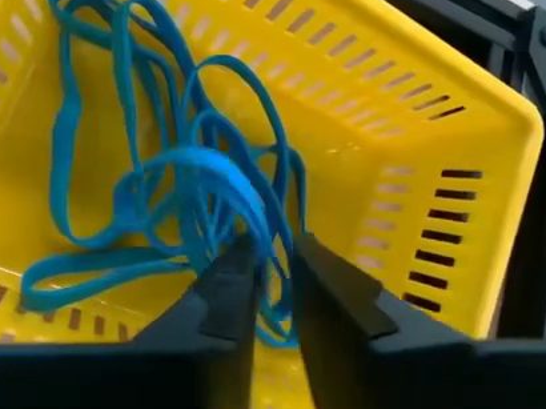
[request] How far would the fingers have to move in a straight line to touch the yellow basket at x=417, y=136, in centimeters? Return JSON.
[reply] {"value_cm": 7.4}
